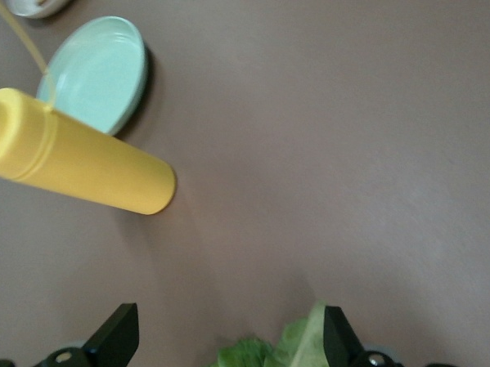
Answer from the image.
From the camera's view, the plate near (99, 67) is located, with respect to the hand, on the left.
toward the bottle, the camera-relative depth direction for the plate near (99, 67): closer
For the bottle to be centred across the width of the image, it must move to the right.
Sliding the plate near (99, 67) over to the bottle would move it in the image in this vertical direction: down.
